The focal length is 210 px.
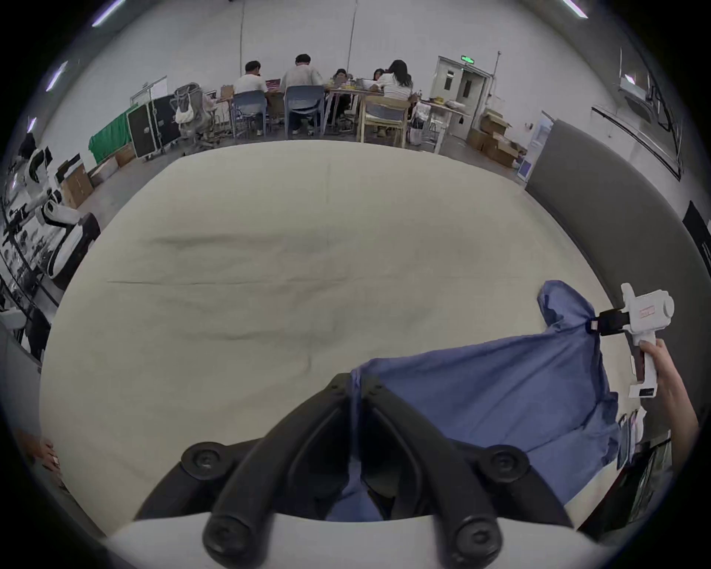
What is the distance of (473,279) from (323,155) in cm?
66.6

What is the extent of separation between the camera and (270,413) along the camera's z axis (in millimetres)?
201

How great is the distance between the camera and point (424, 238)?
0.42m

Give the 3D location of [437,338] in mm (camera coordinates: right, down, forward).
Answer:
(119, 76, 284)

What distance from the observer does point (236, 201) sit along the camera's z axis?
44.6cm

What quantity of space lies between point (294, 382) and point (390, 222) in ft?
1.19

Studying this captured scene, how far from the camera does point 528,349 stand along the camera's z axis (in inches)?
9.42

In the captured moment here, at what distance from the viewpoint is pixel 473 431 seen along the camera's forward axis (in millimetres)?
168

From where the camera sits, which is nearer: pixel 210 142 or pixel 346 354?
pixel 346 354

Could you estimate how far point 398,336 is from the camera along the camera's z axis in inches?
11.04

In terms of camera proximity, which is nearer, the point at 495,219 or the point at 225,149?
the point at 495,219

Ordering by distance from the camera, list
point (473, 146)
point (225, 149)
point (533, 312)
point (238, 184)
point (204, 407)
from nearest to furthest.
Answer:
point (204, 407) → point (533, 312) → point (238, 184) → point (225, 149) → point (473, 146)

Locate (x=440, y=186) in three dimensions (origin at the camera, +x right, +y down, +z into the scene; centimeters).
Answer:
(28.4, -33.4, 62.1)

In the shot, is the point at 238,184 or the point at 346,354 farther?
the point at 238,184

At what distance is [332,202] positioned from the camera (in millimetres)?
469

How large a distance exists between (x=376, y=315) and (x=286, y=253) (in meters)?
0.19

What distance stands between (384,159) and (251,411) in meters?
0.86

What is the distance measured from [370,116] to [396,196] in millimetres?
2242

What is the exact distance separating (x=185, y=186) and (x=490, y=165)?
456.5 cm

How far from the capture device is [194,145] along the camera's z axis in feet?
7.16

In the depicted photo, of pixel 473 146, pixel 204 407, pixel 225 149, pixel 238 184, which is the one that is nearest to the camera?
pixel 204 407

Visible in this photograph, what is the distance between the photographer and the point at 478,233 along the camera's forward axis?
1.543ft

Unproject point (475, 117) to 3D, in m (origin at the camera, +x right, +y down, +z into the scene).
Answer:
(3.257, -4.571, 3.915)
